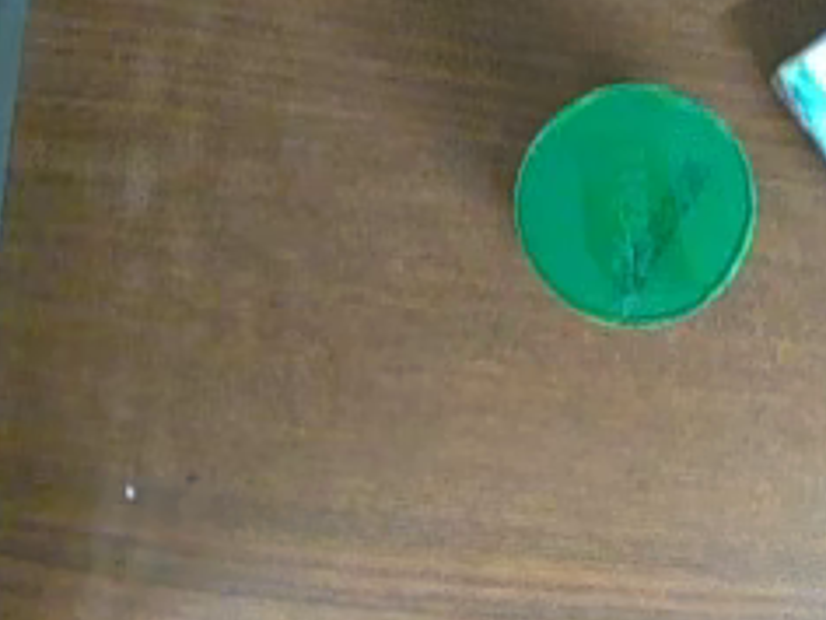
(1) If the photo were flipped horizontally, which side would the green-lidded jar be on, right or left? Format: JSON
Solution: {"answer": "left"}
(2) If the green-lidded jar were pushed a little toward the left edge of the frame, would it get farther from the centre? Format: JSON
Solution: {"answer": "no"}
